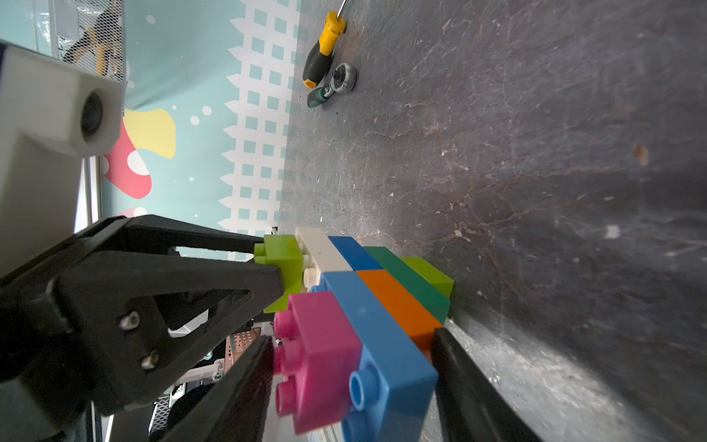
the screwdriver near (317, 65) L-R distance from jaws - 0.046 m to the left
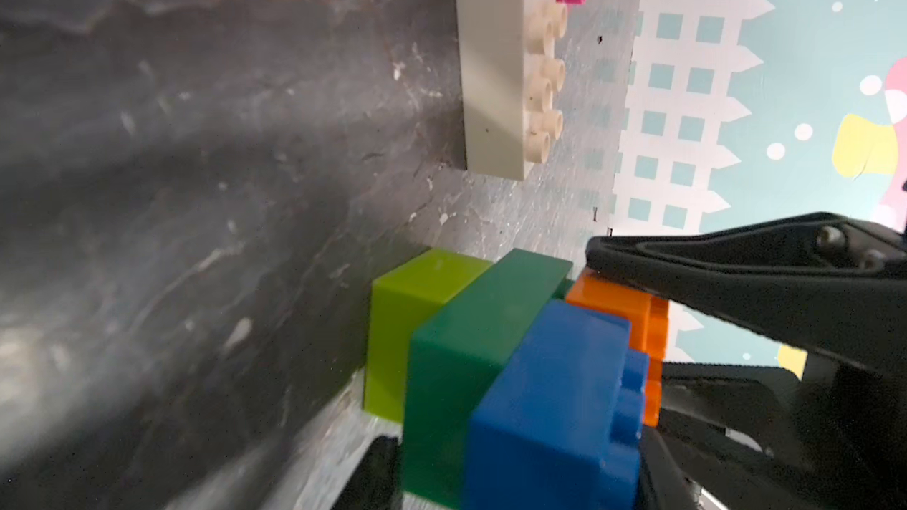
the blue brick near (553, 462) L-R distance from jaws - 0.007 m to the right
